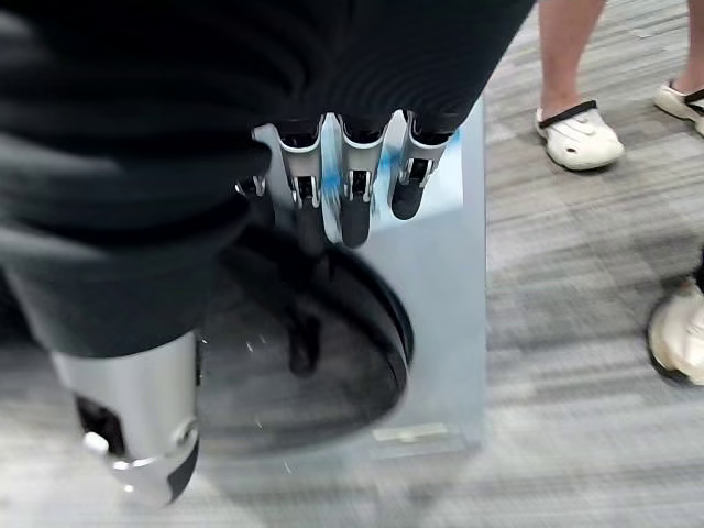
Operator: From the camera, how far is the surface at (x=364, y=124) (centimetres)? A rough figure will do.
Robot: 10
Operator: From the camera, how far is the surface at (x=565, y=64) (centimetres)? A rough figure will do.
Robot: 77
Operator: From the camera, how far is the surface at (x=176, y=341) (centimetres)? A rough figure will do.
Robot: 7
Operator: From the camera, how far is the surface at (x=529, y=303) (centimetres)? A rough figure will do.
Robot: 67
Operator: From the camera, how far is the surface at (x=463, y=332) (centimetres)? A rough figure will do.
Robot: 26
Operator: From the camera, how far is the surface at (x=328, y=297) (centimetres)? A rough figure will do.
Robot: 21
